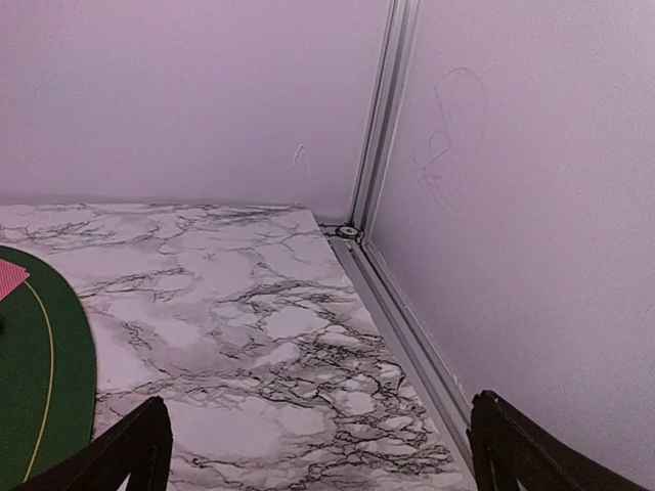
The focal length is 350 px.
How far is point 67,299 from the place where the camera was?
0.268 meters

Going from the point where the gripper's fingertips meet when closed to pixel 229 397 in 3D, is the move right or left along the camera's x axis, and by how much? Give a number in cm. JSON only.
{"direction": "left", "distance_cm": 6.3}

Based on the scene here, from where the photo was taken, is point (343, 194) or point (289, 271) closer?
point (289, 271)

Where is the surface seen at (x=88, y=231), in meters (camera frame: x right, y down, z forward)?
(-0.290, -0.014, 0.379)

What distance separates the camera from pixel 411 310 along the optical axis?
412 mm

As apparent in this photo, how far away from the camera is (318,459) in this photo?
193 mm

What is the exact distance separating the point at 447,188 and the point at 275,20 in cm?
30.8

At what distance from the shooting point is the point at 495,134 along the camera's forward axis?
28.4cm

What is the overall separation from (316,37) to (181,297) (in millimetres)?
369

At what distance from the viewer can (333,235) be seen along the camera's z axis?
0.516 metres

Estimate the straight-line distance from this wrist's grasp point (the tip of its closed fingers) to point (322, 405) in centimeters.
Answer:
15.2

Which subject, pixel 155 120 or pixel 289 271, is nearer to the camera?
pixel 289 271

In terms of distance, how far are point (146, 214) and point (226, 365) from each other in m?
0.287

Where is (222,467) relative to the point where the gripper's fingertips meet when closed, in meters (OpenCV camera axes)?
(-0.059, 0.082, 0.082)

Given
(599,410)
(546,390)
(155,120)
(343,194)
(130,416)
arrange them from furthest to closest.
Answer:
(343,194) > (155,120) > (546,390) > (599,410) > (130,416)

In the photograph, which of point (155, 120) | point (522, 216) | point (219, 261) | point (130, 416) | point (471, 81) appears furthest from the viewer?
point (155, 120)

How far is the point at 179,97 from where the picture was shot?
0.422m

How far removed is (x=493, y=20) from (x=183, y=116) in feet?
1.292

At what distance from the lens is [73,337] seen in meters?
0.232

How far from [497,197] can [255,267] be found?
0.253 meters

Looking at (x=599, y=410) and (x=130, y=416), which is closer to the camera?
(x=130, y=416)

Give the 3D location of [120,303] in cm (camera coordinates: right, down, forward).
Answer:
(-18.1, 5.5, 28.3)

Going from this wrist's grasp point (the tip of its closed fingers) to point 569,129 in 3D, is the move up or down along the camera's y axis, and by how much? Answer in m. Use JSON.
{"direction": "up", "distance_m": 0.135}

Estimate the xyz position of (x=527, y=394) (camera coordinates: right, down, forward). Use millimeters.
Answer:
(169, 122, 233)

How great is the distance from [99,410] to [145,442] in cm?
15.9

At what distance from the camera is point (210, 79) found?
420 millimetres

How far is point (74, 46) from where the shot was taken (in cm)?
34.4
